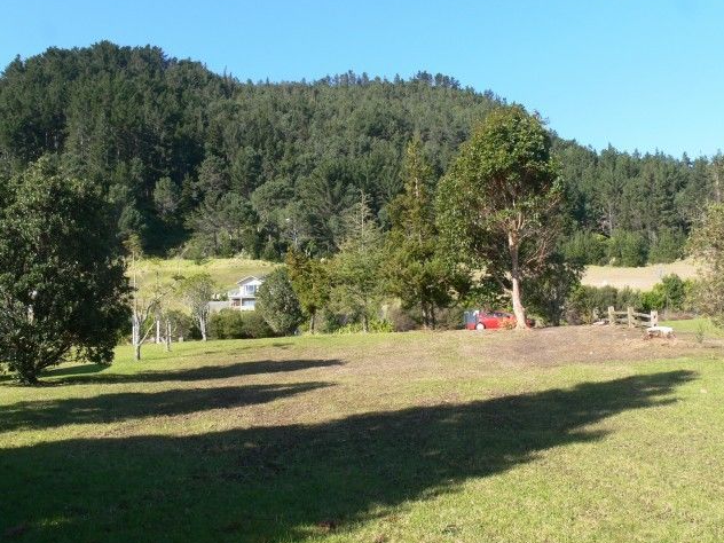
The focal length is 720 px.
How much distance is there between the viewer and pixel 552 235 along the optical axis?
139 feet

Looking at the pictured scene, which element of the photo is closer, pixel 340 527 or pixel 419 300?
pixel 340 527

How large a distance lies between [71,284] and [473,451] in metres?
17.1

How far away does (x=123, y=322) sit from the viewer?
25.8m

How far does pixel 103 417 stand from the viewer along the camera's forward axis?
1580 cm

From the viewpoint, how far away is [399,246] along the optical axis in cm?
4670

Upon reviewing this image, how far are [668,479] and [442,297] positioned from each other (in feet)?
122

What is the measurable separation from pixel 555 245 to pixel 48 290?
1197 inches

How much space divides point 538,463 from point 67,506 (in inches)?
239

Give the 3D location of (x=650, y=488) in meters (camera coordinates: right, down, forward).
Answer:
(3.33, 2.51, 8.27)

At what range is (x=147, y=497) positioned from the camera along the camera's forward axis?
8123 millimetres

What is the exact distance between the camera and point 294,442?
1214cm

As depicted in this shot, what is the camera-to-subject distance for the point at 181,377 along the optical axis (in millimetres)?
26460

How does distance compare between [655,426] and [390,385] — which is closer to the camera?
[655,426]

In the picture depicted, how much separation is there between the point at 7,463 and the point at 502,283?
37.0 metres

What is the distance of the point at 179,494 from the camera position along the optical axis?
8.32m

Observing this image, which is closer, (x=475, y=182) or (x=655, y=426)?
(x=655, y=426)

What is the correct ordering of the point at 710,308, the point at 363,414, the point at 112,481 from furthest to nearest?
the point at 710,308 → the point at 363,414 → the point at 112,481

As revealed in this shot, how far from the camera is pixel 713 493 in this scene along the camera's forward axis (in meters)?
8.01

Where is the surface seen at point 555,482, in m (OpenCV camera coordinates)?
(2.36, 2.58, 8.74)

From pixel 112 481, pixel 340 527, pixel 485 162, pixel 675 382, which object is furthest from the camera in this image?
pixel 485 162

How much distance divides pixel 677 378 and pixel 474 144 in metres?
24.6

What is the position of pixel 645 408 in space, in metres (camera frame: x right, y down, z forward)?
(5.78, 2.79, 14.64)
